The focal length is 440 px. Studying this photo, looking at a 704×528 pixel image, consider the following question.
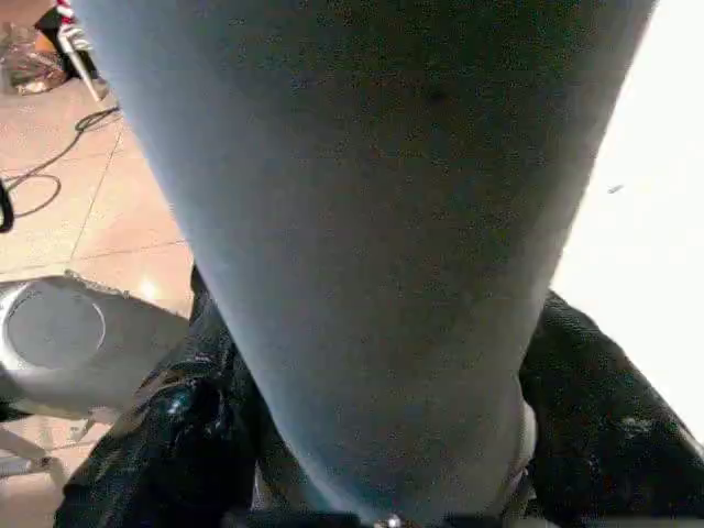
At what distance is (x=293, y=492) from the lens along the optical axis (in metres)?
0.085

